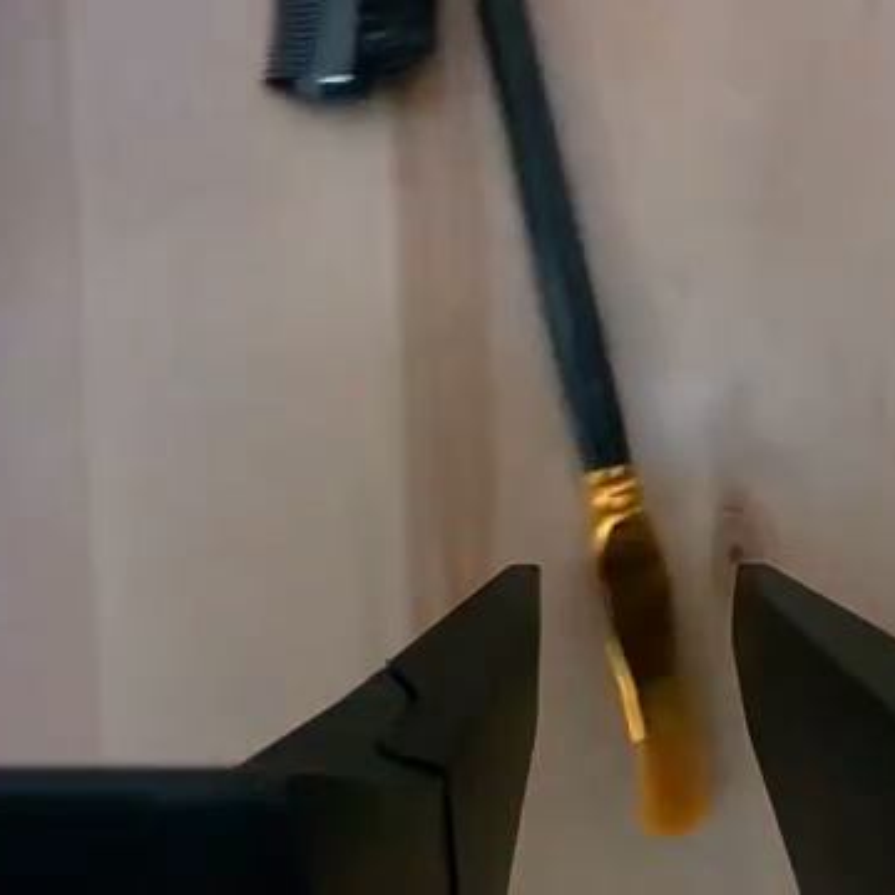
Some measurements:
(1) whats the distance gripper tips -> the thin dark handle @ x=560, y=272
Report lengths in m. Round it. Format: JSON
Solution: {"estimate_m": 0.05}
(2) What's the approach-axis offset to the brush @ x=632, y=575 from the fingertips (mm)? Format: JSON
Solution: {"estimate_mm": 6}
